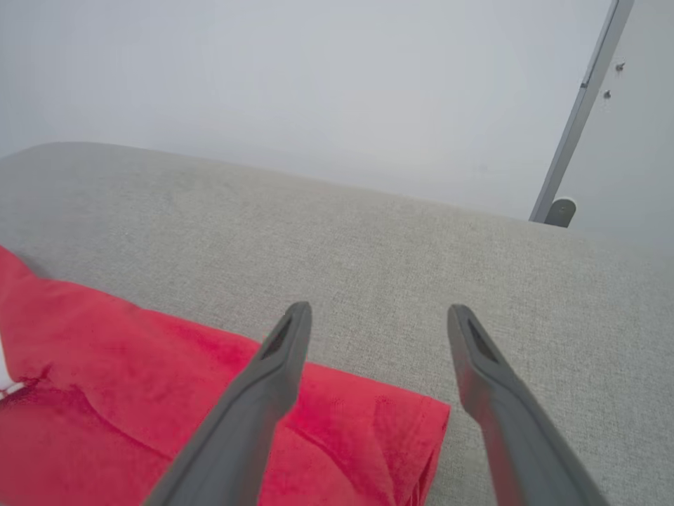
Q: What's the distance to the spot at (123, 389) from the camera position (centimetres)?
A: approximately 22.2 centimetres
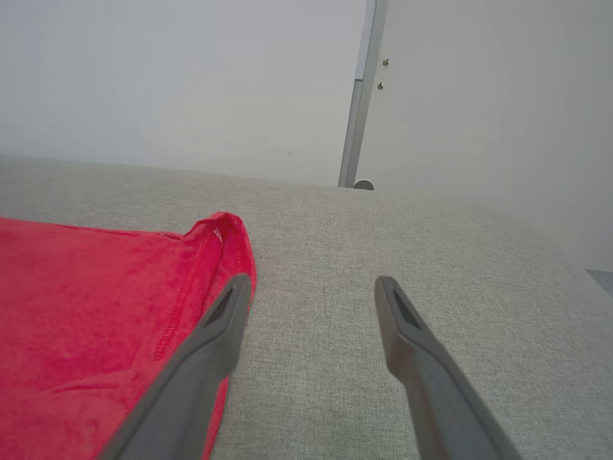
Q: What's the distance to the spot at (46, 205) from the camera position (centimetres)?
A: approximately 26.9 centimetres
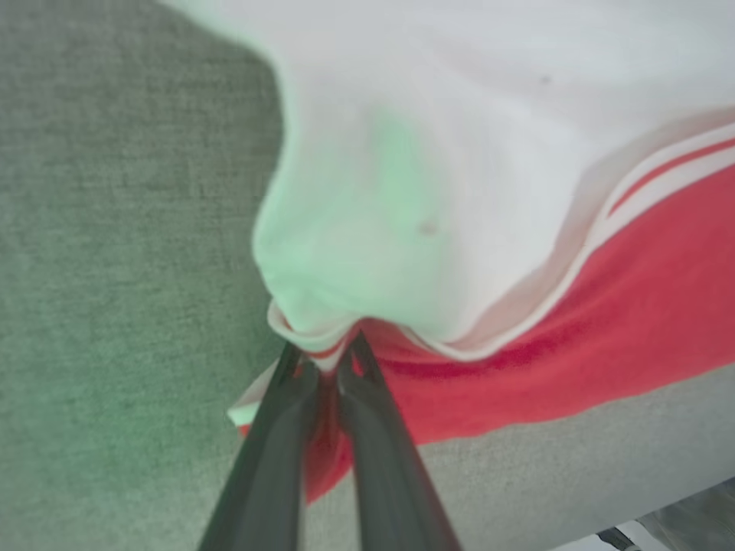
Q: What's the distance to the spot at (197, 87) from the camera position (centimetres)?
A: approximately 7.1 centimetres
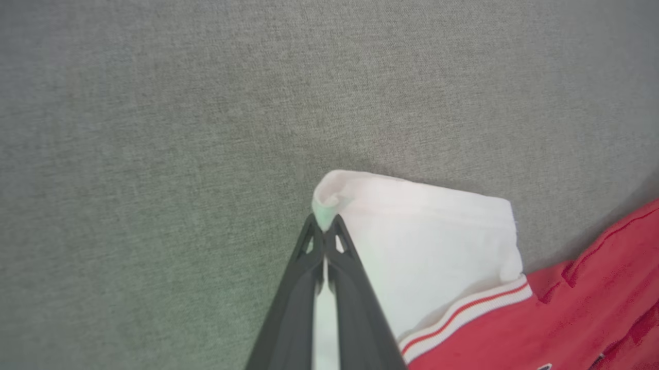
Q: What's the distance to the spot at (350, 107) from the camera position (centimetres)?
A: approximately 14.9 centimetres
